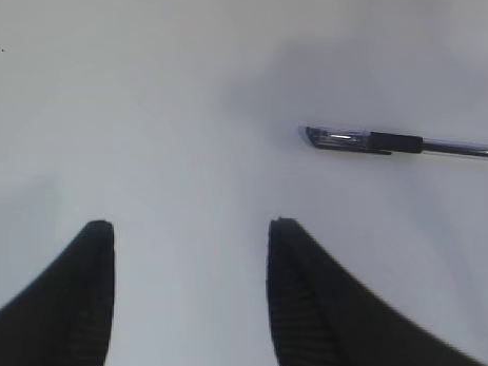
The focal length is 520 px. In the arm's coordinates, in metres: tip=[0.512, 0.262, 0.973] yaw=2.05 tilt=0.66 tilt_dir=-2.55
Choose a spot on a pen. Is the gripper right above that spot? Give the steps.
Pen: pixel (412, 143)
Spot straight below the gripper: (212, 268)
Error right in the image ≈ 0.121 m
Error up in the image ≈ 0.073 m
Image right, in the arm's axes = (cos(yaw), sin(yaw)) = (cos(2.05), sin(2.05)) = (-0.461, 0.887)
Image up, in the arm's axes = (-sin(yaw), cos(yaw)) = (-0.887, -0.461)
Move = error right × image right + error up × image up = 0.121 × (-0.461, 0.887) + 0.073 × (-0.887, -0.461) = (-0.121, 0.074) m
Target = tip + move = (0.512, 0.262) + (-0.121, 0.074) = (0.391, 0.336) m
Length of the move = √((-0.121)² + 0.074²) = 0.142 m
Lined up (within 0.02 m)? 0.142 ≥ 0.02, so no
